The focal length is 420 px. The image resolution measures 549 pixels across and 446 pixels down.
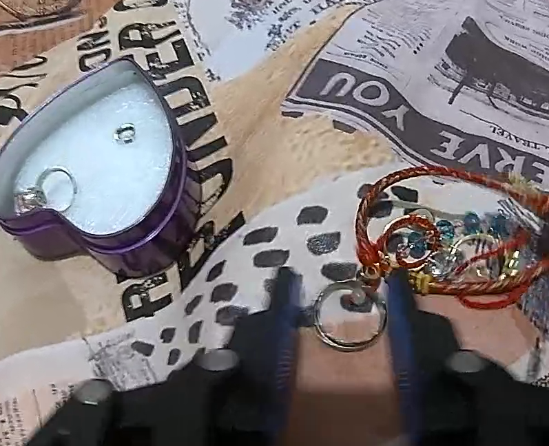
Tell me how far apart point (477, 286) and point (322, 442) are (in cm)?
6.8

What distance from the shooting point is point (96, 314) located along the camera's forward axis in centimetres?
16.7

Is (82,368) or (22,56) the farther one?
(22,56)

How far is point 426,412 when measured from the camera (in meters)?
0.07

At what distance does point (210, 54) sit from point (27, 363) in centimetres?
19.1

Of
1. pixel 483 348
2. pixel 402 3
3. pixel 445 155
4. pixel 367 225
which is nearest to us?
pixel 483 348

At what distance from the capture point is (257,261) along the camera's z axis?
0.14 meters

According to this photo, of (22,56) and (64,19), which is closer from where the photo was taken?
(22,56)

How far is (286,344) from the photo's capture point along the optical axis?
9.3 centimetres

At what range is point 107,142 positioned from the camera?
0.600 ft

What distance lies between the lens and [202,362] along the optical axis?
3.32 inches

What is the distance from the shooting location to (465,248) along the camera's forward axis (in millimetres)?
130

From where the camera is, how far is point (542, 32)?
23.8 centimetres

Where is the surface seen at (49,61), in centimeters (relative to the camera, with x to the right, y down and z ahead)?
(-19.2, -12.4, 29.7)

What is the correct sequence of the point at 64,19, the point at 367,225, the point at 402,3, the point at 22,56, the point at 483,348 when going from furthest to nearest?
the point at 64,19
the point at 22,56
the point at 402,3
the point at 367,225
the point at 483,348

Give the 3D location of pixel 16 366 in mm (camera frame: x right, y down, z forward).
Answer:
(-112, 63, 150)

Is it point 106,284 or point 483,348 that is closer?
point 483,348

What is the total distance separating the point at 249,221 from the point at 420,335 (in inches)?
2.96

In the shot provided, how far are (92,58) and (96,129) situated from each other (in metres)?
0.08

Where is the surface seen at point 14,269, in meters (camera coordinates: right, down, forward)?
(-0.130, 0.026, 0.181)

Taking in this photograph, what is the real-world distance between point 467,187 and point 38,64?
33.2cm

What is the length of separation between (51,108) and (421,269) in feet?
0.61

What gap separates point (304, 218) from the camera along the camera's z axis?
142 millimetres
